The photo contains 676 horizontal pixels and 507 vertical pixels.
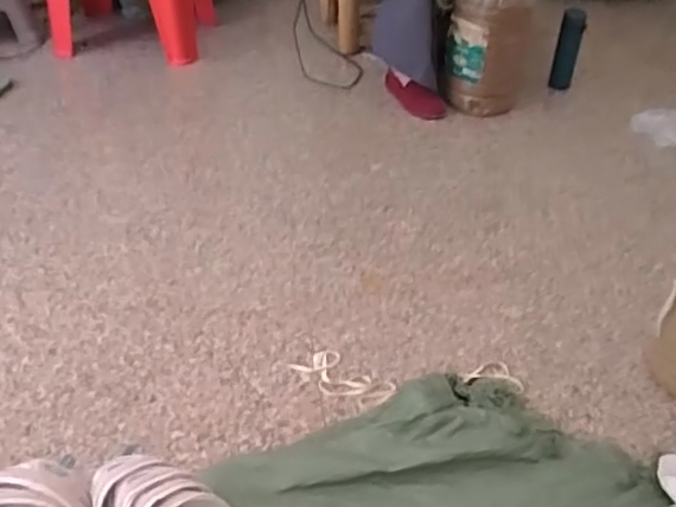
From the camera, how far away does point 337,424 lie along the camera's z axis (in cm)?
112.1

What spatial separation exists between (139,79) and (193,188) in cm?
61.8

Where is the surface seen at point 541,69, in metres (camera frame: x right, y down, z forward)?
(0.591, -0.530, 2.055)

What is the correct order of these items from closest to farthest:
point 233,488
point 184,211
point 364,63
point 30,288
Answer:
point 233,488, point 30,288, point 184,211, point 364,63

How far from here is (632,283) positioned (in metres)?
1.42

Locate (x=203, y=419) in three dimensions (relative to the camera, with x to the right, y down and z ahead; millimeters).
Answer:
(-219, 273, 1128)

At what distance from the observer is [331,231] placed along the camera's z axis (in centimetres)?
153.0

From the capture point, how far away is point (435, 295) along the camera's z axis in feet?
4.51

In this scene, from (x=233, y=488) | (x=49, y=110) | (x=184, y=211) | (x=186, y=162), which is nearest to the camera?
(x=233, y=488)

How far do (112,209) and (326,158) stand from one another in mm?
521

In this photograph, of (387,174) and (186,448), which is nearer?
(186,448)

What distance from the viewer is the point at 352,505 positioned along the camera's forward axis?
98.7 cm

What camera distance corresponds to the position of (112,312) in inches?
52.24

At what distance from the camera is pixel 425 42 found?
1.84 meters

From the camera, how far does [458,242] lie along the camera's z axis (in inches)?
59.31

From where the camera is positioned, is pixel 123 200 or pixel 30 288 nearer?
pixel 30 288

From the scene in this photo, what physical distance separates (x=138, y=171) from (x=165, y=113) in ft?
0.98

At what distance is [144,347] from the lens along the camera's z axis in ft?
4.11

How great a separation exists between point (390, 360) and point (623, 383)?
42.4cm

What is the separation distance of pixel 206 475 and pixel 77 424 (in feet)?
0.79

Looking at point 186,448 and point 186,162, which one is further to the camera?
point 186,162

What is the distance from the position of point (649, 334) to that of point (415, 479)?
0.59m

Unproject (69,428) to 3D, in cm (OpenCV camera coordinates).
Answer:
(-42.7, 27.9, 110.7)
